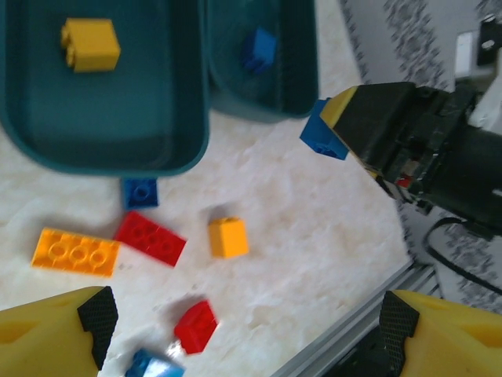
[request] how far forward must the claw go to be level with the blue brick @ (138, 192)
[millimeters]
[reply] Ignoring sideways offset, the blue brick @ (138, 192) is ahead of the fingertips along the tool axis by 200 mm.
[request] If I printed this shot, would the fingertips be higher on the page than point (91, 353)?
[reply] Yes.
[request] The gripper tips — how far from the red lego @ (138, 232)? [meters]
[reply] The separation between the fingertips and the red lego @ (138, 232) measures 0.227 m.
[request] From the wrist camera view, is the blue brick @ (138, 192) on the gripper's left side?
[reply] Yes.
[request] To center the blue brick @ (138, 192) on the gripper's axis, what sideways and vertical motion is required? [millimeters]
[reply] To center the blue brick @ (138, 192) on the tool axis, the gripper moves 107 mm to the left and 61 mm down.
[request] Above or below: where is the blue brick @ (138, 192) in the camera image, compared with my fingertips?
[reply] In the camera image, the blue brick @ (138, 192) is above the fingertips.
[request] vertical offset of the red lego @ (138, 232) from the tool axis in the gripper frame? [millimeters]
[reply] The up/down move of the end effector in its own frame that lines it up with the red lego @ (138, 232) is 93 mm down.
